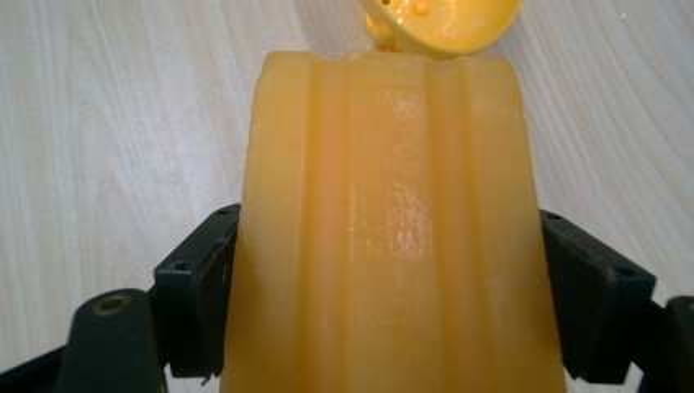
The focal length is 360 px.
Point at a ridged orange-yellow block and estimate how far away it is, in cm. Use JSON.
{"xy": [392, 297], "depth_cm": 7.2}
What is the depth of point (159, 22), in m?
0.20
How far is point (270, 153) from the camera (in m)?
0.08
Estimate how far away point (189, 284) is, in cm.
6.2
